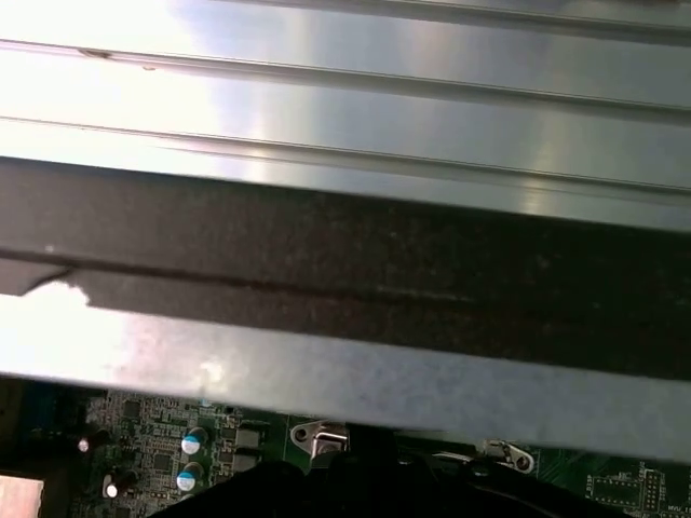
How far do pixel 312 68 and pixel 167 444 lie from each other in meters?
0.19

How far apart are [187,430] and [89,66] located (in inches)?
7.40

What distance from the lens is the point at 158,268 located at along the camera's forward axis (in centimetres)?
3.3

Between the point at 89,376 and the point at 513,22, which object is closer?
the point at 89,376

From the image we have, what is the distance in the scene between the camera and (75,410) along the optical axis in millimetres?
185

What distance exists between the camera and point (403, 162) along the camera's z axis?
0.693 feet

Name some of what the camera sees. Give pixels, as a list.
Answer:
- case wall (346, 270)

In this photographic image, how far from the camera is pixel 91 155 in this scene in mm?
216

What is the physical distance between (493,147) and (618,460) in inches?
5.87

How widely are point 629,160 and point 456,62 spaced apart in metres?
0.10

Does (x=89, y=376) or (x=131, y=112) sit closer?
(x=89, y=376)

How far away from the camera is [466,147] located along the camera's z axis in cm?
20.9

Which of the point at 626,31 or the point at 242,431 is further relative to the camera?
the point at 626,31

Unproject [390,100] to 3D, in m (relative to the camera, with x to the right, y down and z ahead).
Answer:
(0.022, -0.081, 0.210)

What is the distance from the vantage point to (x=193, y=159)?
0.705 feet

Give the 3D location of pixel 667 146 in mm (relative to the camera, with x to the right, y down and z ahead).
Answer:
(155, -57, 203)

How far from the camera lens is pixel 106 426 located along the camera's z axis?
18.4cm

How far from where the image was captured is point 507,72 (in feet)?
0.69
